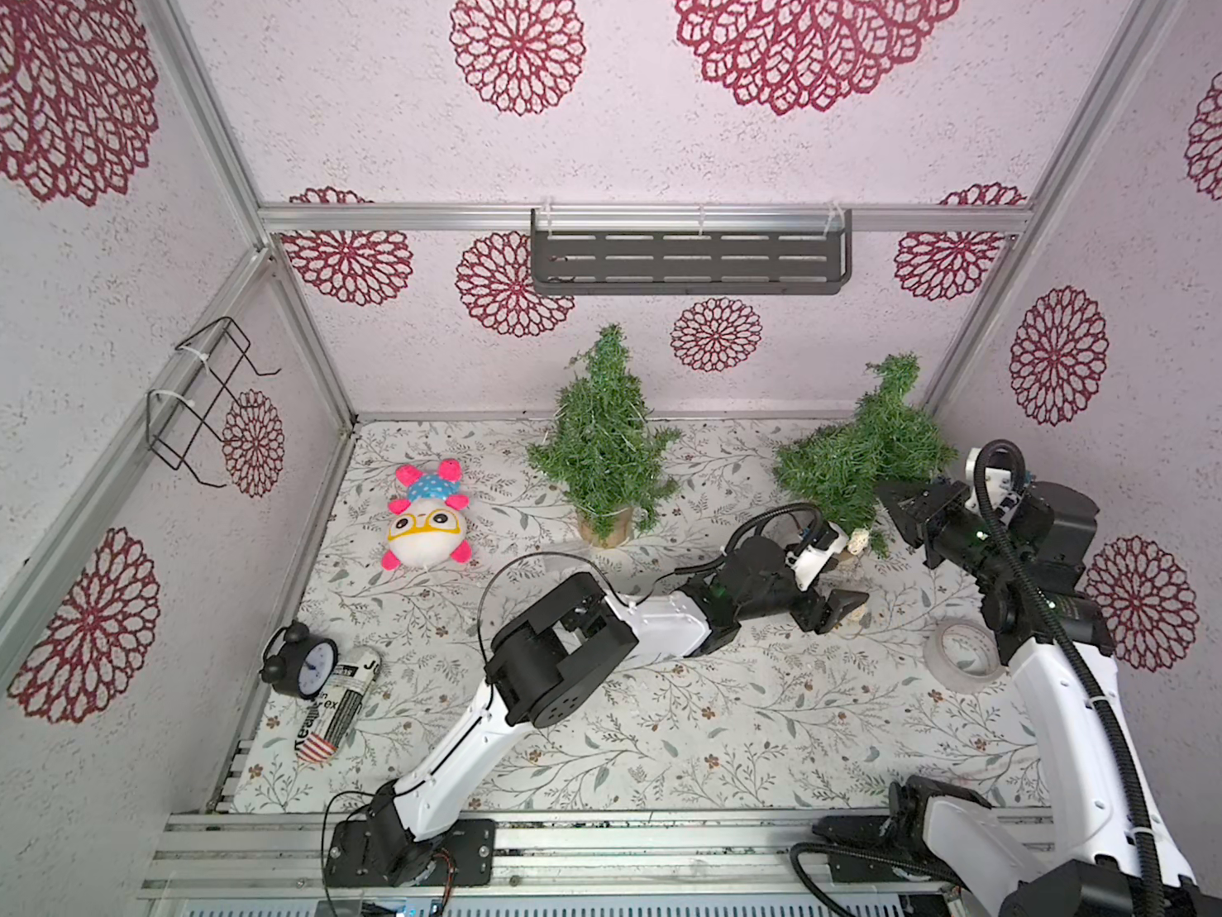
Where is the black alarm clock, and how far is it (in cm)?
(285, 650), 84.4 cm
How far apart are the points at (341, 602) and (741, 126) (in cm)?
92.8
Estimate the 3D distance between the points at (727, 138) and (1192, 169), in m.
0.55
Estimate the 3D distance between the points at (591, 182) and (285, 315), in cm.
56.5
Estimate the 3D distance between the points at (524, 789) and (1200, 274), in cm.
103.1
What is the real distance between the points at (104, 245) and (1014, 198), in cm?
122.5
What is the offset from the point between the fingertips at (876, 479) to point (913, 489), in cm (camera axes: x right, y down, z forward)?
2.8, 1.0, -3.3
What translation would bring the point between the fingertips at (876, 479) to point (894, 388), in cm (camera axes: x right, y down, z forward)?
3.1, -11.5, 2.1
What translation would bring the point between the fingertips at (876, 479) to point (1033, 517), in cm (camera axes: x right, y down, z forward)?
6.9, 3.3, -17.9
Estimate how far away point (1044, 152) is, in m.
0.89
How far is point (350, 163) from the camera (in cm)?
90.1
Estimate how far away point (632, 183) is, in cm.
92.5
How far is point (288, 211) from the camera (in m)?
0.94
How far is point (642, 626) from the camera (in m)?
0.62
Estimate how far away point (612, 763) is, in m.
0.82
